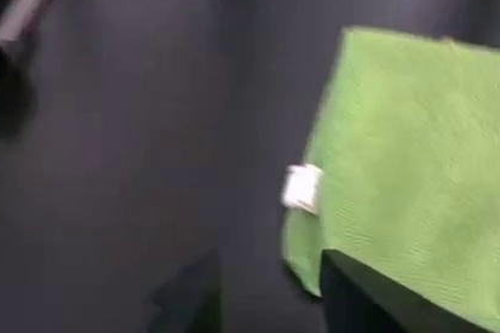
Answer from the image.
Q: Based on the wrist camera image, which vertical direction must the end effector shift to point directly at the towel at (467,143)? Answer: In the gripper's camera frame, the direction toward the towel at (467,143) is up.
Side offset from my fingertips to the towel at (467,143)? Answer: For the fingers to line up with the towel at (467,143), the hand should shift 4.2 inches to the right.
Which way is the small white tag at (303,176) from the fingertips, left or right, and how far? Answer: Measured left/right from the fingertips, the small white tag at (303,176) sits 0.9 inches to the right.
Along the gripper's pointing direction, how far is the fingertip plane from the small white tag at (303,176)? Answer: The forward offset of the small white tag at (303,176) from the gripper's fingertips along the tool axis is 3.9 inches.
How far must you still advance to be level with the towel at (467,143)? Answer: Counting only the direction the gripper points, the towel at (467,143) is ahead of the jaw tips by 3.9 inches.
